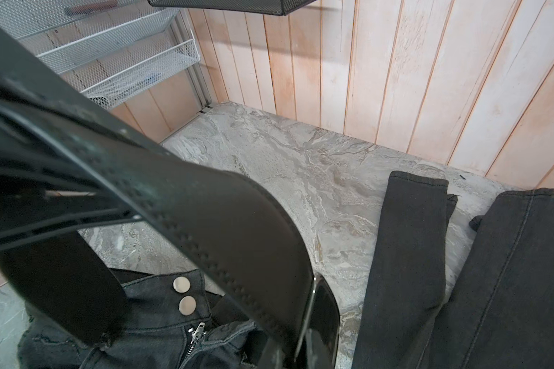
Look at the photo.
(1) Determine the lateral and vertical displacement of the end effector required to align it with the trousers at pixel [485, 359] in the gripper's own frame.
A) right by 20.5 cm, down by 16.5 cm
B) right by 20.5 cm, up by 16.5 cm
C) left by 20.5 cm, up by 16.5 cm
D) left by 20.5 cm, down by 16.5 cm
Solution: A)
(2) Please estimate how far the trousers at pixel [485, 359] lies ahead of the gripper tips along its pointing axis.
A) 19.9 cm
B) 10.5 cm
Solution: B)
